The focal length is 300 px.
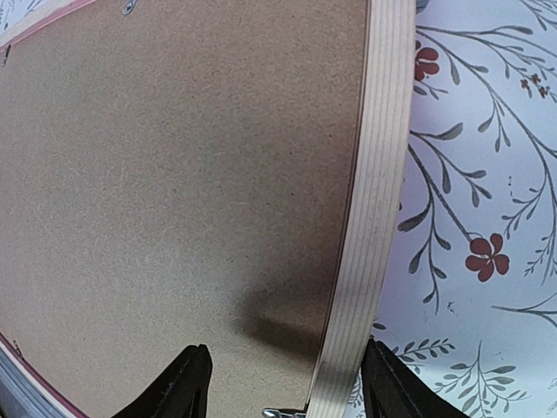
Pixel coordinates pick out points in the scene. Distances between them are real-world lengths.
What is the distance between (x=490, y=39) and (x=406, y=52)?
0.043 metres

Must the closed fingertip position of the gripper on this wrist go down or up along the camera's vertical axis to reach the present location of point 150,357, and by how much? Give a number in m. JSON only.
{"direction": "down", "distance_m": 0.025}

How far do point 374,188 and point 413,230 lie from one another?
27 millimetres

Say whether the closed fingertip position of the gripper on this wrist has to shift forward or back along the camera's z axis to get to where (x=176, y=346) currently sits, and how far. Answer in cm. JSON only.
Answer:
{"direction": "forward", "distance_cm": 3.0}

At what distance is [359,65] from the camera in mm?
90

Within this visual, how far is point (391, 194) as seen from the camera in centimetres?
8.3

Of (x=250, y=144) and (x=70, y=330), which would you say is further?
(x=70, y=330)

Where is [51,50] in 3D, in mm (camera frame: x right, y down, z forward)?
(-148, -102, 133)

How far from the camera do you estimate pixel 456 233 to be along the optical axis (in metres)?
0.093

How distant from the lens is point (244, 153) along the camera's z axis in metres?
0.105

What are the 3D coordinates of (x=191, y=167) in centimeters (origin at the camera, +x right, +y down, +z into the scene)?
(-3.4, -1.5, 11.1)

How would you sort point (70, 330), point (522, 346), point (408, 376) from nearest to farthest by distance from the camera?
point (408, 376) < point (522, 346) < point (70, 330)

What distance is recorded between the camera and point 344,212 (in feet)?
0.320

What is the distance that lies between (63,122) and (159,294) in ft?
0.363

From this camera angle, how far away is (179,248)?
116 millimetres

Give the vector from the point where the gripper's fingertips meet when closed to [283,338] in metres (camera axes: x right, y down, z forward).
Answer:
(0.000, -0.001, 0.015)

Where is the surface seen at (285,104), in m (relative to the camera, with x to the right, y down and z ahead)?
(0.002, -0.036, 0.099)

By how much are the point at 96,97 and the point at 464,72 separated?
0.163 metres

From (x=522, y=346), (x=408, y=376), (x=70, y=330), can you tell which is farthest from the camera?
(x=70, y=330)

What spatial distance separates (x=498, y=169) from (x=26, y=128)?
0.261 metres

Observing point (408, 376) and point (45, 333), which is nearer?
point (408, 376)

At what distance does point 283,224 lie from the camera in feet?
0.340

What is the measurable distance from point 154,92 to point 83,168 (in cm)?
5.8

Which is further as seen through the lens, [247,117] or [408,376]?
[247,117]

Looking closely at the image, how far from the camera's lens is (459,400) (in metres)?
0.096

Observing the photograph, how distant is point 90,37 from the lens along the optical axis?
0.122 metres

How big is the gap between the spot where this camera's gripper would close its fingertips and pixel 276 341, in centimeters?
1.6
